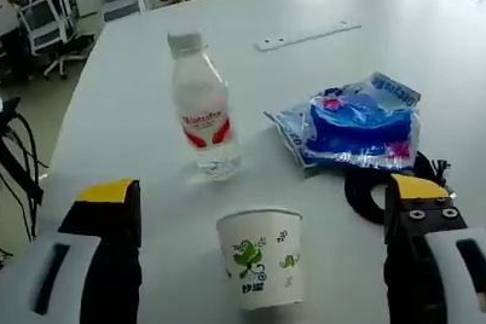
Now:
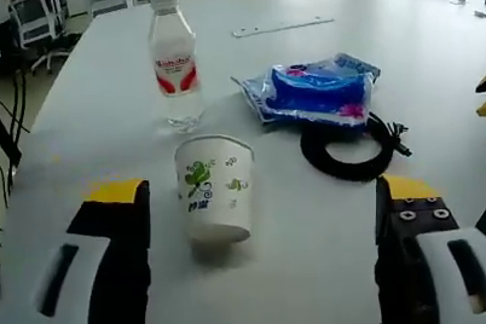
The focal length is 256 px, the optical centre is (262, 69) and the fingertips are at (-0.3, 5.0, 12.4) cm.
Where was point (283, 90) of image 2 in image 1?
[323, 128]
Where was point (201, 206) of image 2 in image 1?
[256, 288]
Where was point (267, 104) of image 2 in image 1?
[308, 146]
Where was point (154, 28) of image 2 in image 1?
[176, 72]
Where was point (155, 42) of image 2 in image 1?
[178, 87]
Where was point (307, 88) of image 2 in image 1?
[351, 127]
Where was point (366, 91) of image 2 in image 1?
[413, 128]
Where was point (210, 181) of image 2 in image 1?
[263, 263]
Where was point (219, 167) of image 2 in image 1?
[270, 245]
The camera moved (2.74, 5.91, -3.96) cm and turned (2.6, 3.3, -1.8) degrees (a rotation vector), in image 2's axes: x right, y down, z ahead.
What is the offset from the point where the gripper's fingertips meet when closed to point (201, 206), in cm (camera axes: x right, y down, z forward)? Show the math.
Match in image 1: (256, 288)
Lens distortion: too large to triangulate
Depth ≈ 16.0 cm
Right of the camera ≈ -4.4 cm
Down from the camera ≈ 9.8 cm
Offset = (right, down, depth) − fingertips = (-4.4, 9.8, 16.0) − (-0.3, 5.0, 12.4) = (-4.1, 4.8, 3.6) cm
Would the fingertips close on that exact spot? no
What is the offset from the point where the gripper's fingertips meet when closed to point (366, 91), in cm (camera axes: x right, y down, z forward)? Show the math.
Match in image 1: (413, 128)
Lens distortion: too large to triangulate
Depth ≈ 29.2 cm
Right of the camera ≈ 12.7 cm
Down from the camera ≈ 2.7 cm
Offset = (right, down, depth) − fingertips = (12.7, 2.7, 29.2) − (-0.3, 5.0, 12.4) = (13.0, -2.3, 16.8) cm
Would the fingertips close on that exact spot? no
